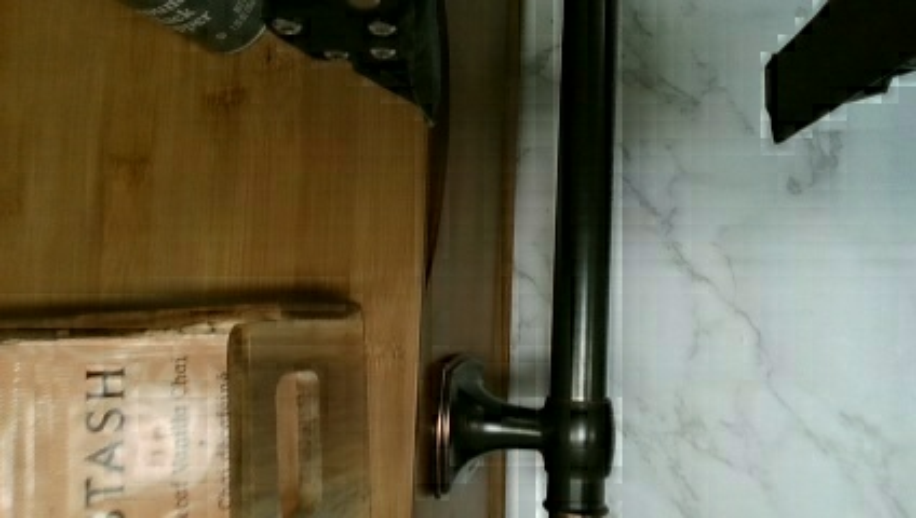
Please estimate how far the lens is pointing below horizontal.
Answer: 71°
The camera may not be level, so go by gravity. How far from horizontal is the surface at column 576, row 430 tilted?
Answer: 8°
